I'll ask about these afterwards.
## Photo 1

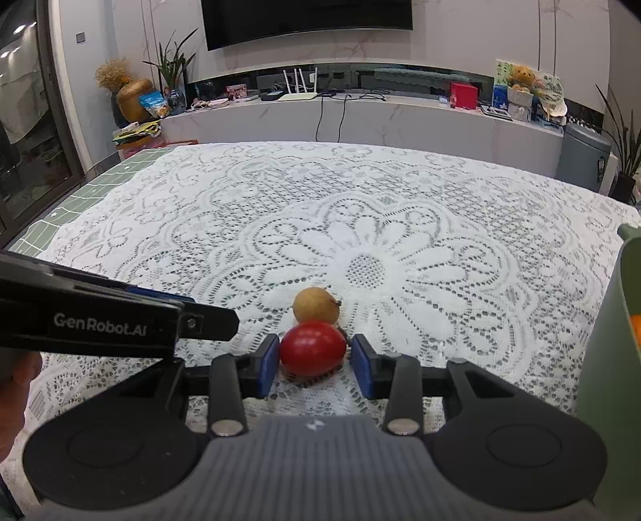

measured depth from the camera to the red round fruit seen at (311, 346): 13.3 cm
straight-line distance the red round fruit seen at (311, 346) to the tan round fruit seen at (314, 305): 4.0 cm
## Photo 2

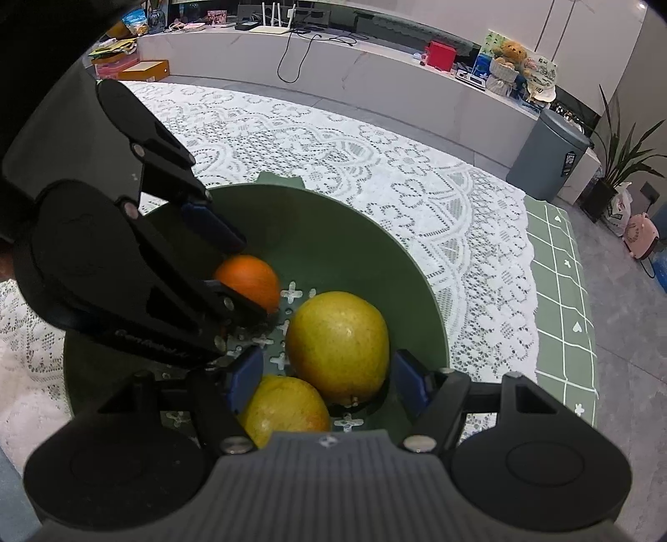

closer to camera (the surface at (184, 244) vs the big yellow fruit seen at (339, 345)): the big yellow fruit seen at (339, 345)
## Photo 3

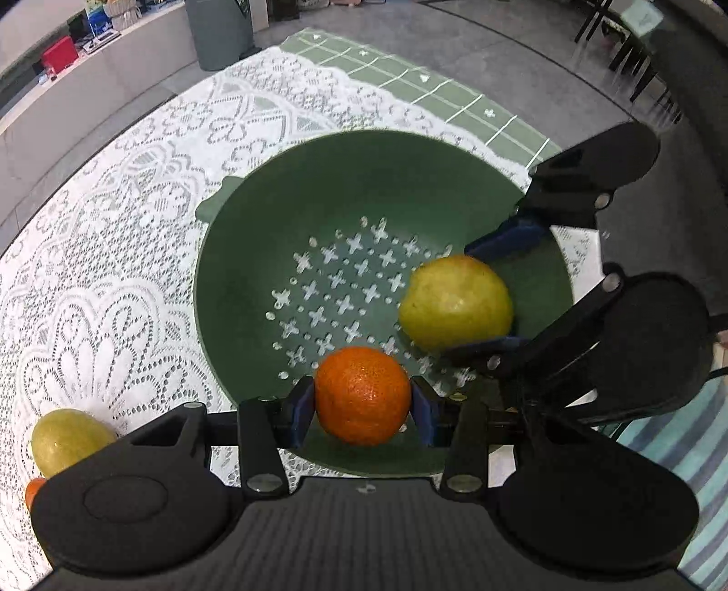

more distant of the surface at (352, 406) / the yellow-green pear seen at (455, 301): the yellow-green pear seen at (455, 301)
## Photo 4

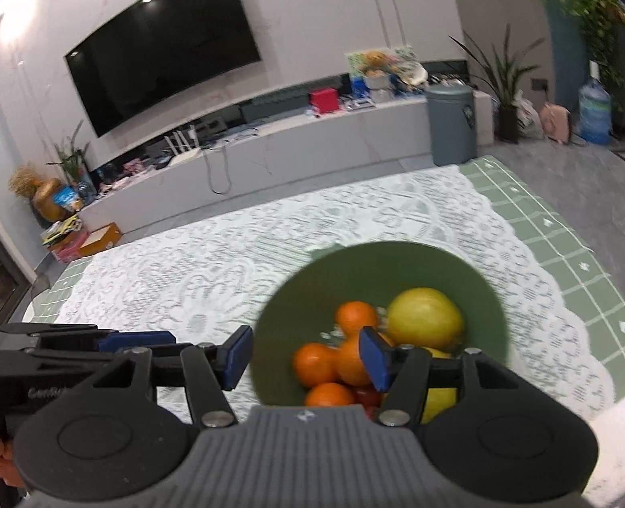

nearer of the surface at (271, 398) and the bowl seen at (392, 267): the surface at (271, 398)
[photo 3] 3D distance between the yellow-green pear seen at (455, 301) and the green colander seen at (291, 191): 11.8 cm
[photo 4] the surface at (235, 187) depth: 166.1 cm
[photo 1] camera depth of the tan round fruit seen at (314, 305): 17.0 cm
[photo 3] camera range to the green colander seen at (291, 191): 20.0 cm
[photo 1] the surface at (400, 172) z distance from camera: 35.3 cm
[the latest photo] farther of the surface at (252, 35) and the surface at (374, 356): the surface at (252, 35)
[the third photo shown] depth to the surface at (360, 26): 123.8 cm
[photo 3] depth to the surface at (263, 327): 20.8 cm
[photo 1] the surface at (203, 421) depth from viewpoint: 13.2 cm
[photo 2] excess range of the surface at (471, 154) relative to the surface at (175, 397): 120.6 cm
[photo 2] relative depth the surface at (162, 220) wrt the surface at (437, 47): -92.2 cm
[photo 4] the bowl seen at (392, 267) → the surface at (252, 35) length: 159.9 cm
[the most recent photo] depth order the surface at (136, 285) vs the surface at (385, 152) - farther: the surface at (385, 152)
